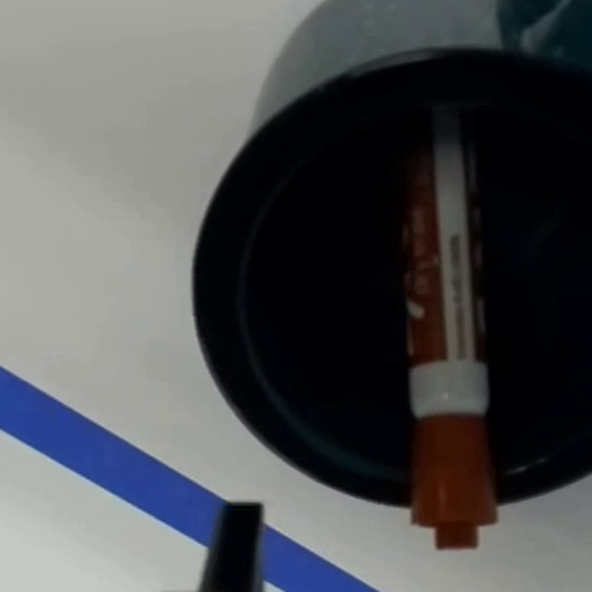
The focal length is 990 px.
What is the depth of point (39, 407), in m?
0.34
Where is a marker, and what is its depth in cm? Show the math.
Location: (447, 273)
Opposite edges: (407, 329), (480, 327)
Apparent size = √((480 - 407)² + (329 - 327)²) = 73 px
True size ≈ 1.5 cm
Depth = focal length × true size / apparent size = 990 × 1.5 / 73 = 20.3 cm
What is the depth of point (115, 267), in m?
0.30
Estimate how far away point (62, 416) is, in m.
0.34
